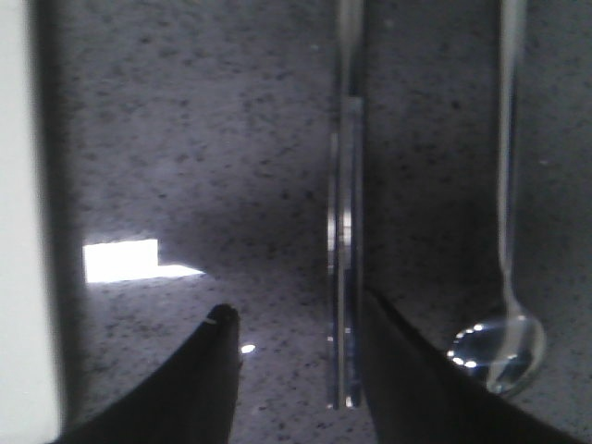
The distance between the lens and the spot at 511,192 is 0.166 meters.
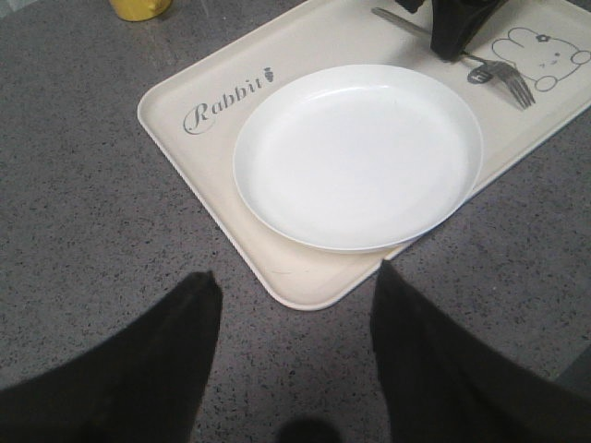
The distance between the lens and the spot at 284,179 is 0.356 meters.
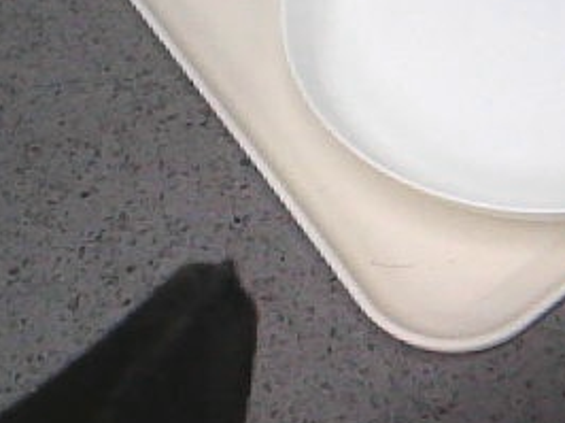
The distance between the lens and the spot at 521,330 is 0.301 meters.
